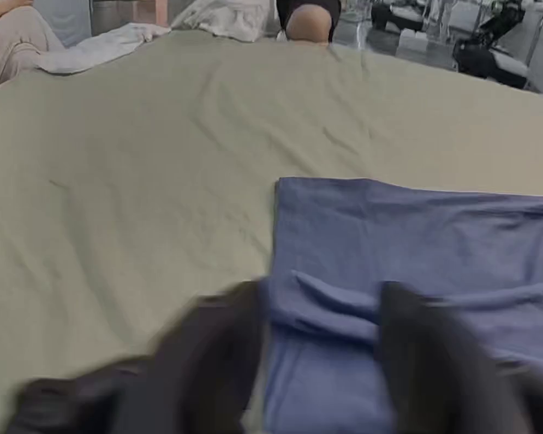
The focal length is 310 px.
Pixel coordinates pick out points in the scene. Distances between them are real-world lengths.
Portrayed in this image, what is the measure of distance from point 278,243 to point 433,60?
3203mm

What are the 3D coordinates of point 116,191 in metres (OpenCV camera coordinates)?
(-0.185, -0.023, 0.344)

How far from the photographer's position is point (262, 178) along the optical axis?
0.371 metres

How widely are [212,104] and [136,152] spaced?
0.167 m

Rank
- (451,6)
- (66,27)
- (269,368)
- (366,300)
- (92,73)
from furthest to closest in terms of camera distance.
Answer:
(451,6), (66,27), (92,73), (366,300), (269,368)

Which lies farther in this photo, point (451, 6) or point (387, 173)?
point (451, 6)

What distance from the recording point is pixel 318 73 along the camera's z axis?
0.629 m

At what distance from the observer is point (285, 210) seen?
1.093ft

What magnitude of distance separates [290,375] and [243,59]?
673mm

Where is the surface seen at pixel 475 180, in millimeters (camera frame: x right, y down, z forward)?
(297, -43, 385)

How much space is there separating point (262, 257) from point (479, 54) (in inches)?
105.68

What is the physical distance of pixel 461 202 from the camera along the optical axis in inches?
13.70

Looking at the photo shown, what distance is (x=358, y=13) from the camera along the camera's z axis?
394.8cm

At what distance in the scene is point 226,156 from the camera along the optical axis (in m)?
0.399

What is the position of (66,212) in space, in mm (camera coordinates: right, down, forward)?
(-237, 7, 313)

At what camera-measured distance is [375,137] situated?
17.66 inches

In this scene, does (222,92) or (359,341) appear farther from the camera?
(222,92)

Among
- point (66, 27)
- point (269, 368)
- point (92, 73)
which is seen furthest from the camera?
point (66, 27)

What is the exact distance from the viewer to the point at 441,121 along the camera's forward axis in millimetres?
510

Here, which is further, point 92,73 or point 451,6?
point 451,6

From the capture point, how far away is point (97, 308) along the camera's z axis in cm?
24.4

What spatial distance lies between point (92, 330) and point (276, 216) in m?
0.211

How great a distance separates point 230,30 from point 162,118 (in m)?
0.560
